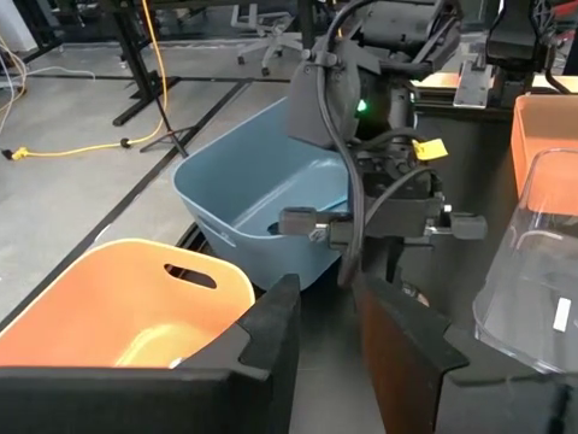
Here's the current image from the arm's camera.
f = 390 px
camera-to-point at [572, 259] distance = 42.5 cm
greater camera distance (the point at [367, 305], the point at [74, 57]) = the point at [74, 57]
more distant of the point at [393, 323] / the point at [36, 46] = the point at [36, 46]
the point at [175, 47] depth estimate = 372.9 cm
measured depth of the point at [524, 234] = 46.1 cm
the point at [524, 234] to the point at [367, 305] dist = 45.2 cm
